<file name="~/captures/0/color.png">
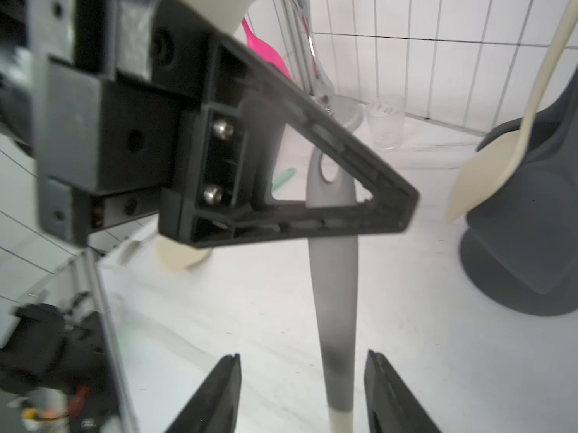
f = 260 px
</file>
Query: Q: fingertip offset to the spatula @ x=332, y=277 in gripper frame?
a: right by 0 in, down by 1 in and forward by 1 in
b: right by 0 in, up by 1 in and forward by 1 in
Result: b: right by 0 in, up by 1 in and forward by 1 in
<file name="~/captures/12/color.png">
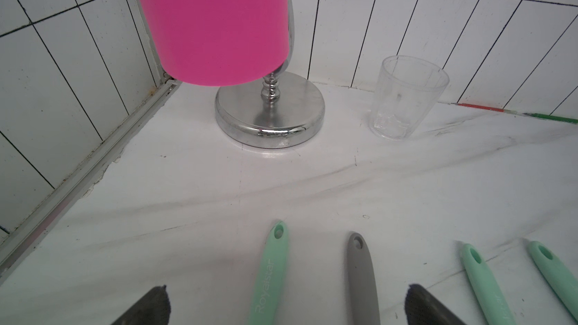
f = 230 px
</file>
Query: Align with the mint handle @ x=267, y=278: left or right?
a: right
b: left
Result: b: left
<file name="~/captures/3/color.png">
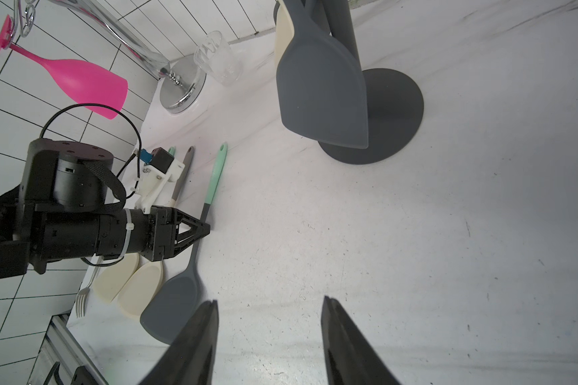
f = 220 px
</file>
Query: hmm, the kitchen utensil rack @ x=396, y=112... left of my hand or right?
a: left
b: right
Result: b: right
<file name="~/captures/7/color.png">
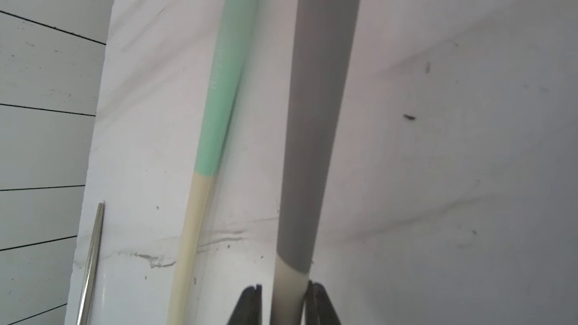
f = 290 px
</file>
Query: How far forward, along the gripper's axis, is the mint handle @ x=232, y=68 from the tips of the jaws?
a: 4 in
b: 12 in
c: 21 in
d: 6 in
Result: a: 4 in
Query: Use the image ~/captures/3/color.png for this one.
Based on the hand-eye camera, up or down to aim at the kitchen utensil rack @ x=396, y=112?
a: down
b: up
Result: b: up
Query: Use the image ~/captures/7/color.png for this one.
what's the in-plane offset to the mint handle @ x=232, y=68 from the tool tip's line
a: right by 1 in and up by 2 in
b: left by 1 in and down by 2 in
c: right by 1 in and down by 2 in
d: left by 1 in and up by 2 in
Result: d: left by 1 in and up by 2 in
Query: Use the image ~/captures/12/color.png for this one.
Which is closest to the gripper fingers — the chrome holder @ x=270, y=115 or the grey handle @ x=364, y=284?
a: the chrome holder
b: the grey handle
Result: b: the grey handle
